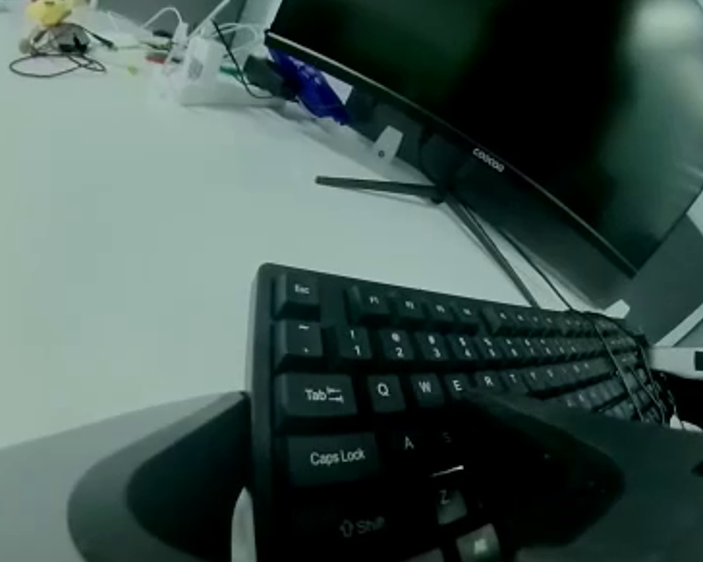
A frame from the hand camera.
From the viewpoint of this photo, point (362, 10) is 23.7 cm away.
The extra depth of point (161, 290) over point (143, 337) is 2.1 cm.
The distance separating point (479, 279) and point (479, 55) is roughly 25.7 cm.
Point (182, 168) is at a depth of 23.3 cm.
Between point (479, 55) and point (505, 282), the one more in the foreground is point (479, 55).
From the lens, point (479, 279) is about 33.6 cm away.
A string stretched from point (143, 337) to point (161, 290) would measure 3.2 cm.
